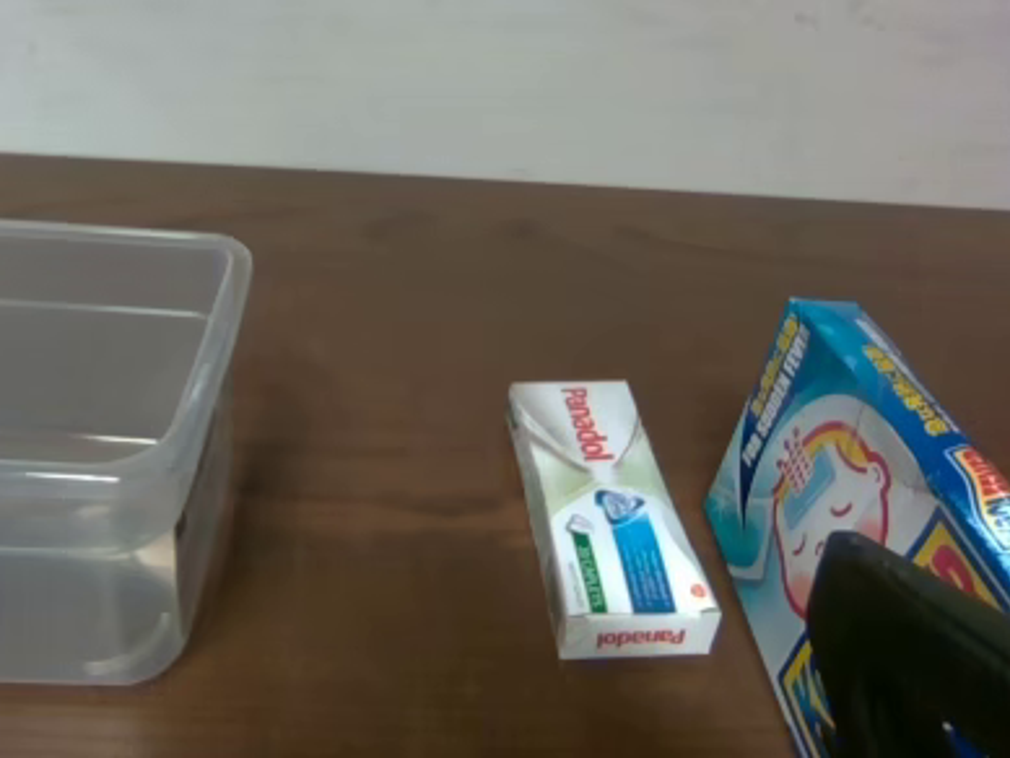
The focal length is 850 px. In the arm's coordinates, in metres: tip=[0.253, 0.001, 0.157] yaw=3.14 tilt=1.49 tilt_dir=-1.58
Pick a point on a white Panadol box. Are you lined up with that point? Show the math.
White Panadol box: pixel (634, 603)
Where the gripper would land if it went straight down: below the picture
Error right in the picture: about 0.080 m
Error up in the picture: about 0.121 m
Picture right, in the arm's axes = (cos(yaw), sin(yaw)) = (cos(3.14), sin(3.14)) = (-1.000, 0.002)
Picture up, in the arm's axes = (-sin(yaw), cos(yaw)) = (-0.002, -1.000)
Move = error right * picture right + error up * picture up = 0.080 * (-1.000, 0.002) + 0.121 * (-0.002, -1.000) = (-0.080, -0.121) m
Target = tip + move = (0.253, 0.001) + (-0.080, -0.121) = (0.173, -0.120) m
Length of the move = sqrt((-0.080)^2 + (-0.121)^2) = 0.145 m
Lined up (within 0.02 m)? 0.145 >= 0.02, so no
